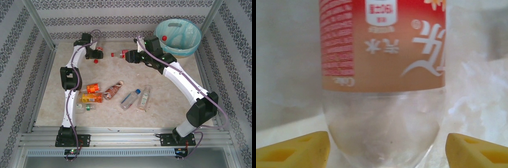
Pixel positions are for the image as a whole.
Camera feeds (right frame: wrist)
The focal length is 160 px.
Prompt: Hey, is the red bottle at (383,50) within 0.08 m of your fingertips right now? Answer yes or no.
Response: yes

